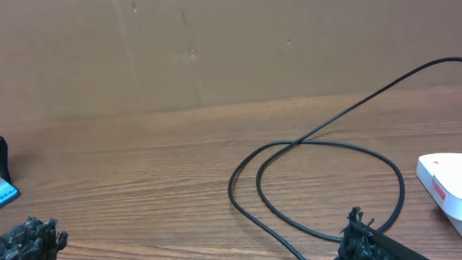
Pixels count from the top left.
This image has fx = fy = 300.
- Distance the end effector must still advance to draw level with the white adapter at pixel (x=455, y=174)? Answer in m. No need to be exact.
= 0.16
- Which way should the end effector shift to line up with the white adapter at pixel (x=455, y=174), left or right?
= right
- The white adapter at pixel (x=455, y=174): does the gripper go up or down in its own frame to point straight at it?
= down
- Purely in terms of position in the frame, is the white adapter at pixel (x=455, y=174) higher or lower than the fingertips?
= higher
